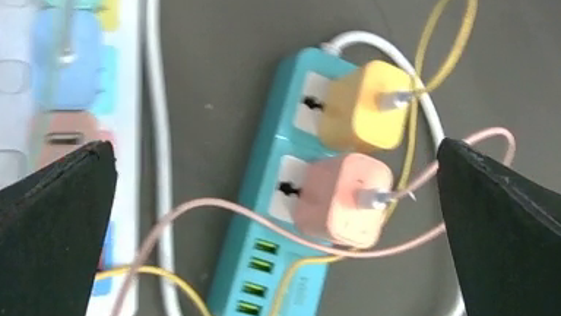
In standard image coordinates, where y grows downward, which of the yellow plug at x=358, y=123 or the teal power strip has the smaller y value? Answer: the yellow plug
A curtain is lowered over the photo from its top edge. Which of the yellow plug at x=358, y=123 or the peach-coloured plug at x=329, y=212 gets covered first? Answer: the yellow plug
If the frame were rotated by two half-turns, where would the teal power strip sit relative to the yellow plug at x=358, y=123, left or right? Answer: left
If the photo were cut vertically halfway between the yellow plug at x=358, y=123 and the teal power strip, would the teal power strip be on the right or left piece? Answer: left
